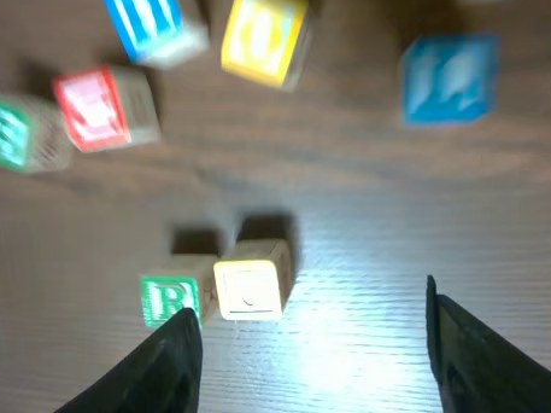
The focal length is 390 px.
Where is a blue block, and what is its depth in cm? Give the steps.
Location: (449, 63)
Edges: (449, 36), (449, 122)
Size in pixels = 122 - 36 = 86 px
Physical size: about 3.3 cm
Depth = focal length * physical size / size in pixels = 390 * 3.3 / 86 = 15.0 cm
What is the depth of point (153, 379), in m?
0.068
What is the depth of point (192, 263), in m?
0.207
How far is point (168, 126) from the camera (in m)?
0.209
